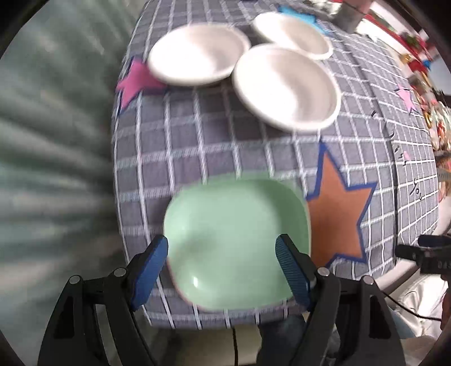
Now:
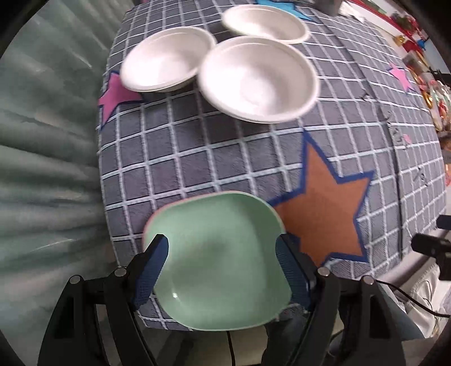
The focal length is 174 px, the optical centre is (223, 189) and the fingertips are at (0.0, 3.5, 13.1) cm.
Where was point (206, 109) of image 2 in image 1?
[232, 108]
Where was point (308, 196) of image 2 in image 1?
[321, 200]
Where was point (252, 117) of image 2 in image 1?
[277, 121]
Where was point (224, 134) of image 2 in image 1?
[250, 134]
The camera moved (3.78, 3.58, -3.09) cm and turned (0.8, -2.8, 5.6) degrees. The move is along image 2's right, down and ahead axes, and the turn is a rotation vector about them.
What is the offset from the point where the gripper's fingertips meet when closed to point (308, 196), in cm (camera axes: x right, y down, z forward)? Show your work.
Match in image 1: (321, 200)
Lens distortion: too large to triangulate
Depth ~ 22.6 cm
Right of the camera ~ 12.1 cm
Down from the camera ~ 1.0 cm
From the fingertips = (right, down, depth) - fingertips = (12.1, 1.0, 22.6) - (0.0, 3.5, 13.1) = (12.1, -2.5, 9.5) cm
Between the fingers? no
